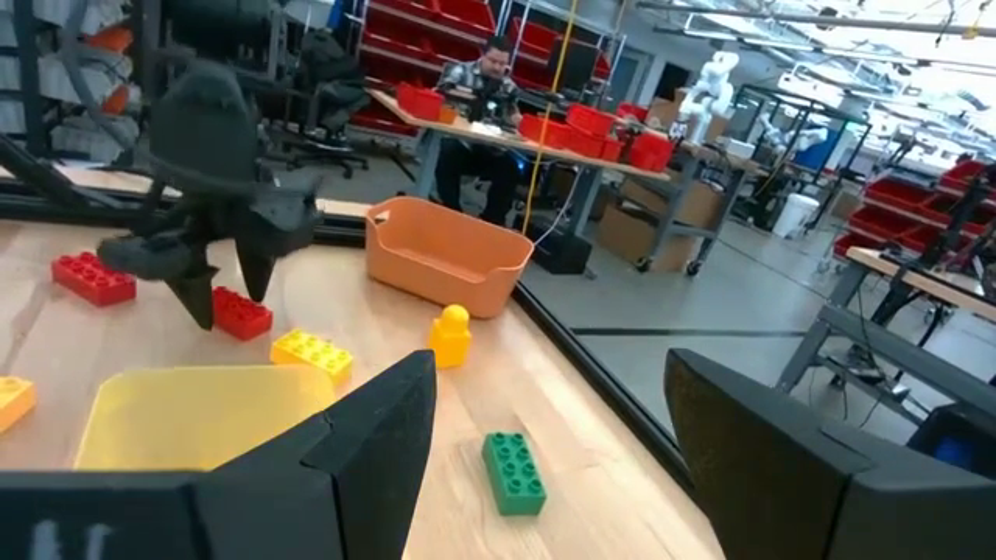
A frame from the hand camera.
Q1. In pixel coordinates where y counts downward from the top row, which of the green block seen at (517, 487) or the yellow block seen at (299, 347) has the smaller y value?
A1. The yellow block.

Q2. Once the image is turned upside down by a half-turn rotation, is the yellow block seen at (299, 347) on the left or right of the green block seen at (517, 487)?
A2. Right.

Q3. If the arm carries something sideways from the yellow block seen at (299, 347) to the green block seen at (517, 487), which direction does it move across the picture, left or right?
A3. Right.

